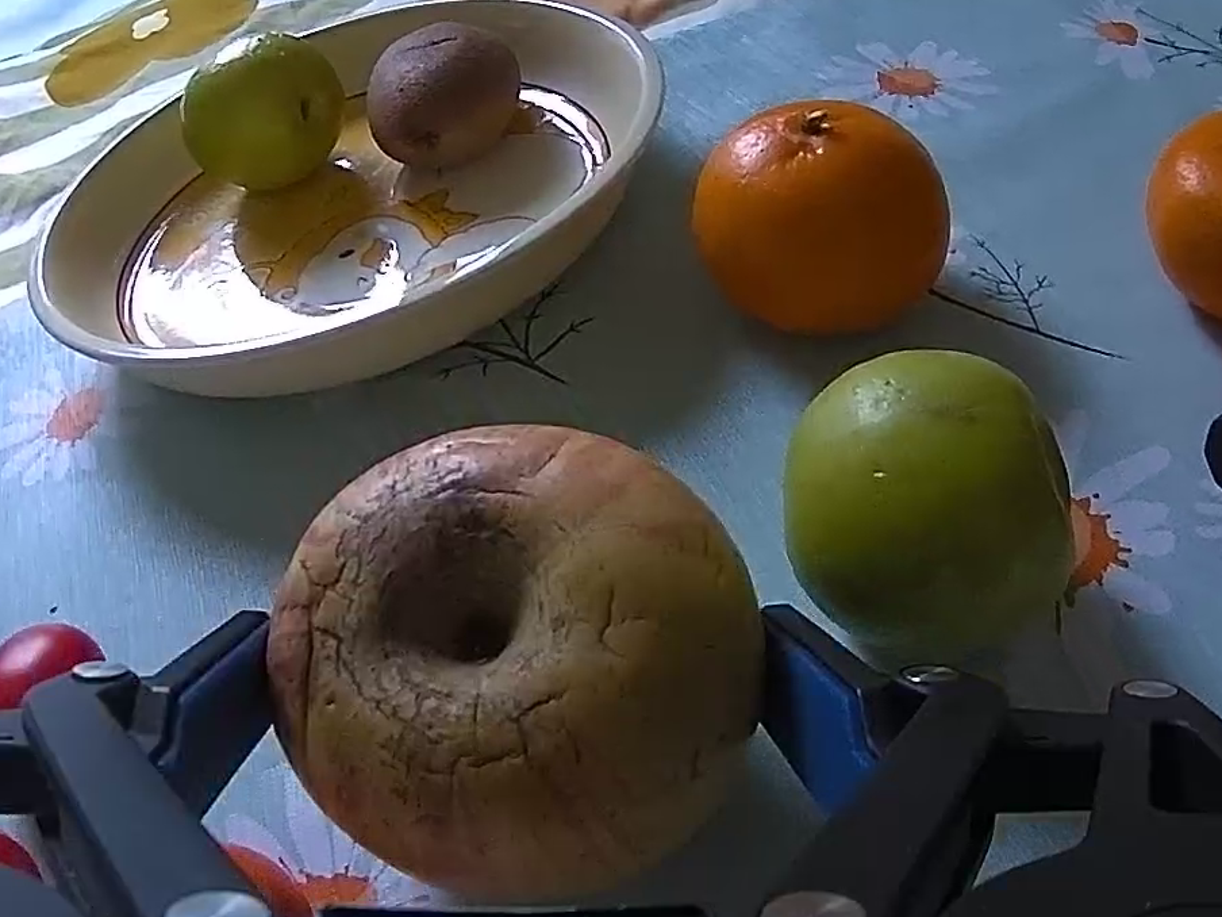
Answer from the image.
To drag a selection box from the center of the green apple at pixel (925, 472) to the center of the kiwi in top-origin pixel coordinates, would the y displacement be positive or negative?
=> Negative
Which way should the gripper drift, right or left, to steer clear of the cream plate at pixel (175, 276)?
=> Right
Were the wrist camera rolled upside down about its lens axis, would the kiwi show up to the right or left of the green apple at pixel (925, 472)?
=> Right
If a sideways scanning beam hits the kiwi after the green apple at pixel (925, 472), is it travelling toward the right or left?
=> Left
